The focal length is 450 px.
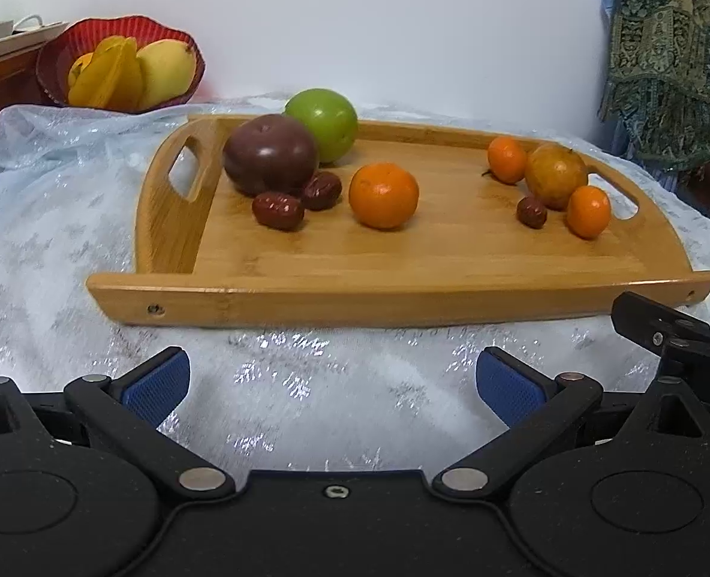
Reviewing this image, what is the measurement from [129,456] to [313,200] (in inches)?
8.87

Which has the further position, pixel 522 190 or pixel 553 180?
pixel 522 190

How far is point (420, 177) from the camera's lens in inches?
13.56

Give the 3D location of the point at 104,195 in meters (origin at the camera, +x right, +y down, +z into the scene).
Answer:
(-0.181, -0.063, 0.282)

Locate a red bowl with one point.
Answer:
(56, 61)

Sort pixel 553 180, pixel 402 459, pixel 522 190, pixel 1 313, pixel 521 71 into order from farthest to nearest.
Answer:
pixel 521 71, pixel 522 190, pixel 553 180, pixel 1 313, pixel 402 459

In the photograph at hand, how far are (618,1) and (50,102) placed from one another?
892mm

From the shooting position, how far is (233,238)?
0.247 metres

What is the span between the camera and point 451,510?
0.190ft

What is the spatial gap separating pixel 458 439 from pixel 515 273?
11.7 centimetres

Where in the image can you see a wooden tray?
[397, 277]

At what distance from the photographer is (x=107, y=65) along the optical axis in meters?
0.365

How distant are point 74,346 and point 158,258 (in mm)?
60

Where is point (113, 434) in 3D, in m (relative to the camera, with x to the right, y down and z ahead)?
(-0.043, 0.028, 0.070)

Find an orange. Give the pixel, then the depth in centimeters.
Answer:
(384, 195), 25.4 centimeters

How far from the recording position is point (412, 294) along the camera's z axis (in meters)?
0.198

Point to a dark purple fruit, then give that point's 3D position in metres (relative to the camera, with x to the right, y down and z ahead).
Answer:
(270, 155), at (-0.053, -0.082, 0.266)

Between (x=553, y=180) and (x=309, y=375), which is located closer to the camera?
(x=309, y=375)

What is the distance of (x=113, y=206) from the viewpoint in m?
0.269

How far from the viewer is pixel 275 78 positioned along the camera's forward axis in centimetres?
63.1

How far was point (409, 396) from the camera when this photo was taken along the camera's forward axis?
18.7cm

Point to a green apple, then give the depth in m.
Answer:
(321, 116), 0.309 m
